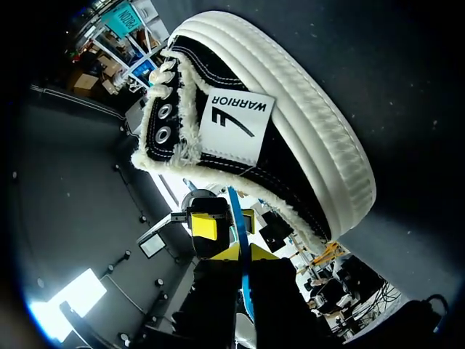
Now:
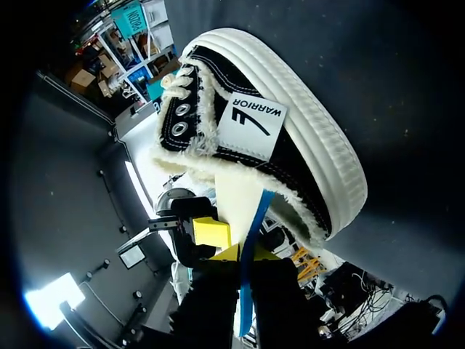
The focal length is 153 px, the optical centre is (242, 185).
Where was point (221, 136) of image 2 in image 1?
[204, 142]
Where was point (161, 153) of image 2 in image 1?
[148, 163]
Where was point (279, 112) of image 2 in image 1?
[264, 106]
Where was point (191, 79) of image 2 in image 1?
[173, 74]
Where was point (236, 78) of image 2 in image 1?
[217, 67]
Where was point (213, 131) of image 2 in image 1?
[196, 137]
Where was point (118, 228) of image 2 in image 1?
[138, 218]
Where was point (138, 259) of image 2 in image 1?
[159, 248]
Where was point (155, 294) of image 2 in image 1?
[177, 281]
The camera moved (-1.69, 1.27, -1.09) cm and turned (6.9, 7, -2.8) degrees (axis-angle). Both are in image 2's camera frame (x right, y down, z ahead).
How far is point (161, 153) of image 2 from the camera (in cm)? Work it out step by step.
In image 1: (148, 163)
Lens distortion: too large to triangulate
Estimated depth ≈ 8.3 cm
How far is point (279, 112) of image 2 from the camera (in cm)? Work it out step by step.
In image 1: (264, 106)
Lens distortion: too large to triangulate
Estimated depth ≈ 7.7 cm
